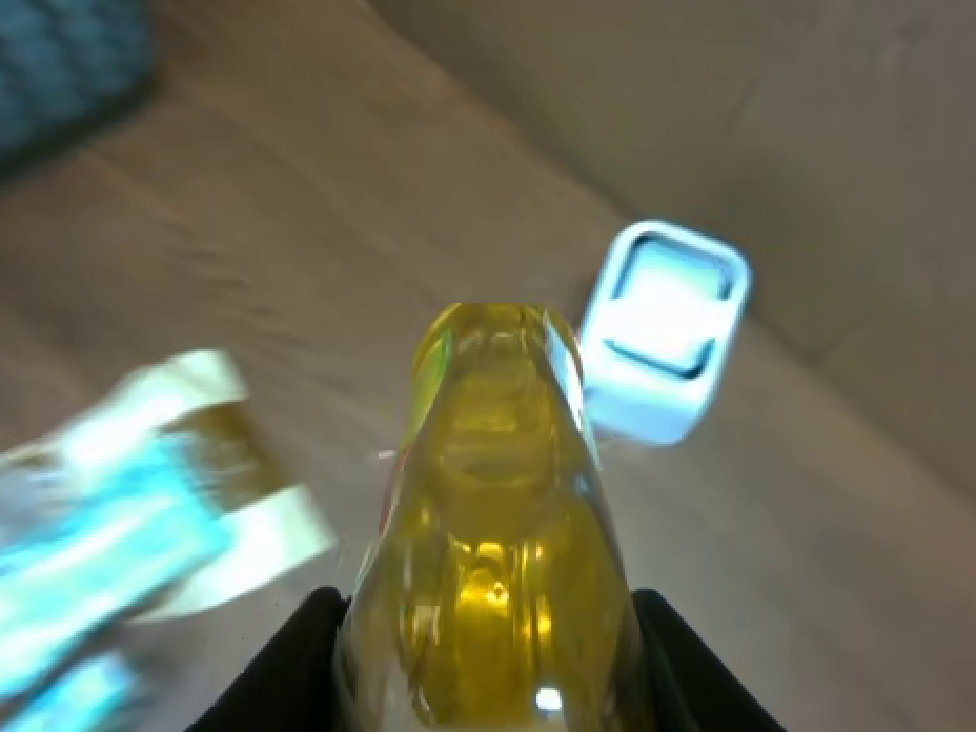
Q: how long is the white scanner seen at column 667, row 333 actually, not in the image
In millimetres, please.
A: Around 141 millimetres, longest side.
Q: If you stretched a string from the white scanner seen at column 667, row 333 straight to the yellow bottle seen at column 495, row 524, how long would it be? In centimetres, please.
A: 35.4 centimetres or so.
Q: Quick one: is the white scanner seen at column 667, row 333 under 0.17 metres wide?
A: Yep
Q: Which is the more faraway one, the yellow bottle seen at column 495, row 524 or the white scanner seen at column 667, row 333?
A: The white scanner is deeper.
